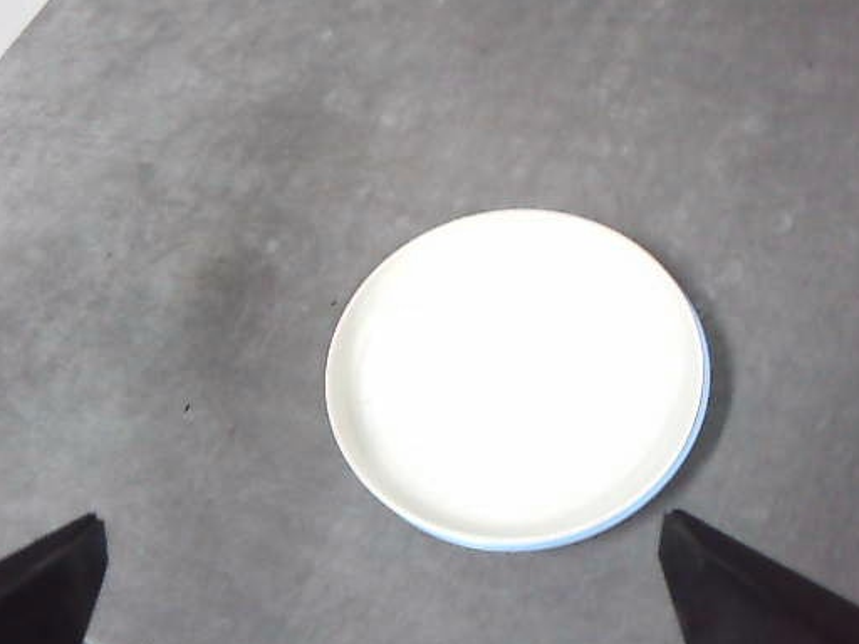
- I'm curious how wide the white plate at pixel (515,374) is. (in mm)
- 200 mm.
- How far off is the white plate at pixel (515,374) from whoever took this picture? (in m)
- 0.436 m.
